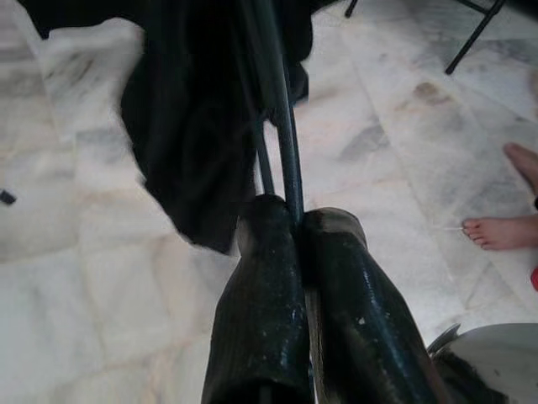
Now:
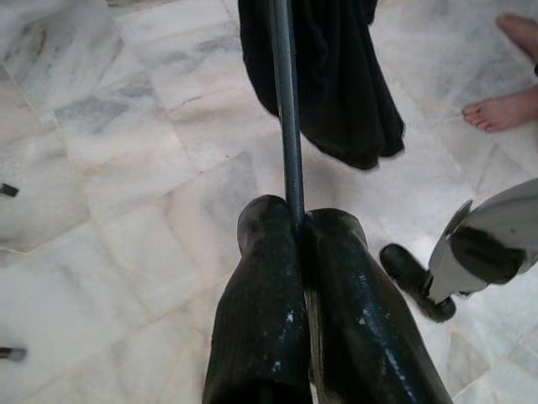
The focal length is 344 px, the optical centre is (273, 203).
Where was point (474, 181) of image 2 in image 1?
[465, 294]
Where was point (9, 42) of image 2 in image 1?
[56, 63]
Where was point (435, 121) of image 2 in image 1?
[434, 226]
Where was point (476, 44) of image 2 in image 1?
[483, 163]
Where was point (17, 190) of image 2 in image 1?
[14, 200]
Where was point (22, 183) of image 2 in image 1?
[21, 193]
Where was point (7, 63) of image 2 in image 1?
[47, 80]
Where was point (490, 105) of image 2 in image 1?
[489, 223]
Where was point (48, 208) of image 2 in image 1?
[39, 224]
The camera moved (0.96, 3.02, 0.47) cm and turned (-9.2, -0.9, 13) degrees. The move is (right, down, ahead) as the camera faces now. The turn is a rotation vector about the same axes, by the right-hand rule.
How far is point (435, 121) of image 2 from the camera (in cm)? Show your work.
In image 1: (434, 226)
Lens distortion: small
Without the rotation = (434, 226) rotated by (9.2, 0.9, -13) degrees = (437, 133)
Shift in y = 133 − 121 = 12 px
Pixels from centre = 133 − 203 = -70 px
Depth = (focal length × move down − pixels from centre × move ahead) / shift = (344 × 3.02 − (-70) × 0.47) / 12 = (1038.88 − (-32.9)) / 12 = 1071.78 / 12 = 89.3 cm
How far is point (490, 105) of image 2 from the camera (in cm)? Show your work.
In image 1: (489, 223)
Lens distortion: small
Without the rotation = (489, 223) rotated by (9.2, 0.9, -13) degrees = (493, 117)
Shift in y = 117 − 105 = 12 px
Pixels from centre = 117 − 203 = -86 px
Depth = (focal length × move down − pixels from centre × move ahead) / shift = (344 × 3.02 − (-86) × 0.47) / 12 = (1038.88 − (-40.42)) / 12 = 1079.3 / 12 = 89.9 cm
